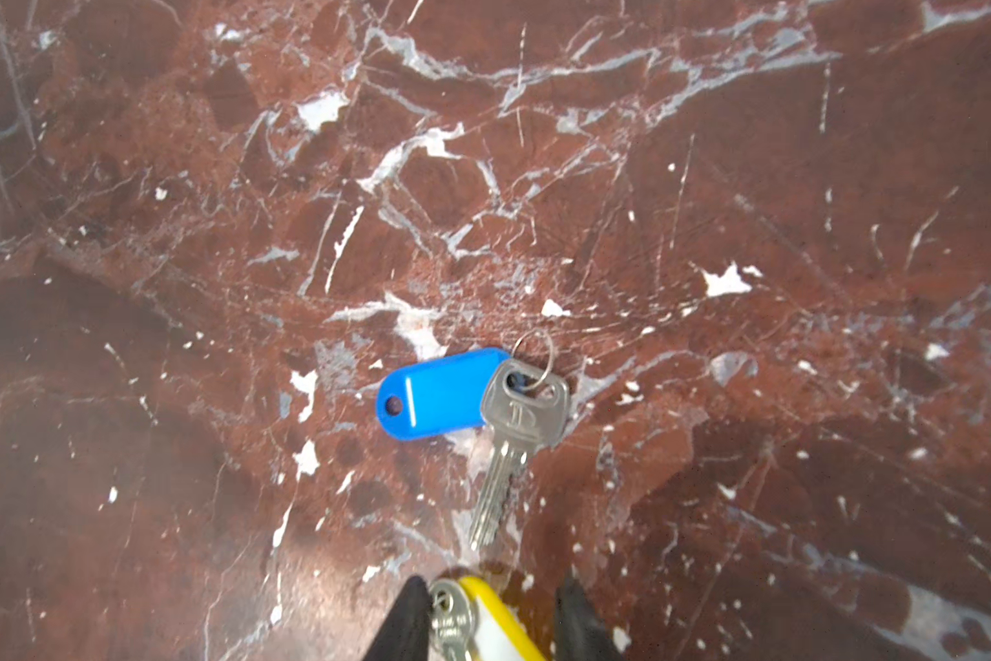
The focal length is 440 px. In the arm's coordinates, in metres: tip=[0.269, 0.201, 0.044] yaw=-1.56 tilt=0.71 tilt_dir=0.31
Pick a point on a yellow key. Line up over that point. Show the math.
Yellow key: at (506, 655)
Where the gripper would land: (511, 557)
Error right in the image: about 0.000 m
Error up in the image: about -0.021 m
Image right, in the arm's axes = (cos(yaw), sin(yaw)) = (cos(-1.56), sin(-1.56)) = (0.011, -1.000)
Image up, in the arm's axes = (-sin(yaw), cos(yaw)) = (1.000, 0.011)
Move = error right * image right + error up * image up = 0.000 * (0.011, -1.000) + (-0.021) * (1.000, 0.011) = (-0.021, 0.000) m
Target = tip + move = (0.269, 0.201) + (-0.021, 0.000) = (0.248, 0.201) m
Distance to move = sqrt((-0.021)^2 + 0.000^2) = 0.021 m
Lined up already (within 0.02 m)? 0.021 >= 0.02, so no
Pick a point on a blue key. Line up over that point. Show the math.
Blue key: at (439, 393)
Where the gripper would land: (511, 557)
Error right in the image: about -0.022 m
Error up in the image: about 0.044 m
Image right, in the arm's axes = (cos(yaw), sin(yaw)) = (cos(-1.56), sin(-1.56)) = (0.011, -1.000)
Image up, in the arm's axes = (-sin(yaw), cos(yaw)) = (1.000, 0.011)
Move = error right * image right + error up * image up = -0.022 * (0.011, -1.000) + 0.044 * (1.000, 0.011) = (0.044, 0.022) m
Target = tip + move = (0.269, 0.201) + (0.044, 0.022) = (0.313, 0.223) m
Distance to move = sqrt(0.044^2 + 0.022^2) = 0.049 m
Lined up already (within 0.02 m)? 0.049 >= 0.02, so no
